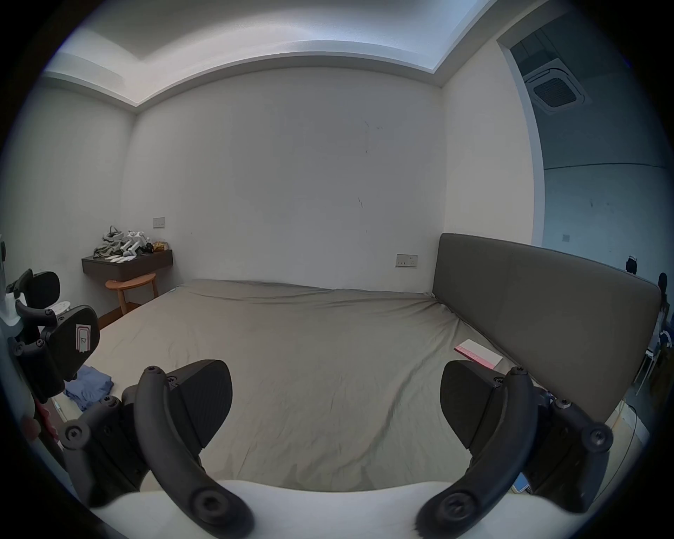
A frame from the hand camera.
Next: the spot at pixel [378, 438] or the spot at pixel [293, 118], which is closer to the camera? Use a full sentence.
Of the spot at pixel [378, 438] and the spot at pixel [293, 118], the shallower in depth is the spot at pixel [378, 438].

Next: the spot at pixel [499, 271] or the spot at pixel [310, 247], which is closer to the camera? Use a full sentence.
Of the spot at pixel [499, 271] and the spot at pixel [310, 247], the shallower in depth is the spot at pixel [499, 271].

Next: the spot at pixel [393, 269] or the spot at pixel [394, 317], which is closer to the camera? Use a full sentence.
Of the spot at pixel [393, 269] and the spot at pixel [394, 317], the shallower in depth is the spot at pixel [394, 317].

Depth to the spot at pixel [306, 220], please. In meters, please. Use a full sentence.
From the viewpoint of this photo, the spot at pixel [306, 220] is 1.39 metres away.

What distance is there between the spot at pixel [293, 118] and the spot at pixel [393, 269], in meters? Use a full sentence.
A string stretched from the spot at pixel [293, 118] to the spot at pixel [393, 269] would measure 1.39 metres.

